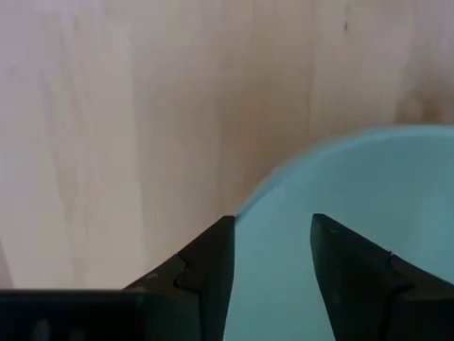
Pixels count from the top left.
How long is a straight line from the fingertips to the light teal bowl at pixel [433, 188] in inches? Leave out the unit.
=> 3.3
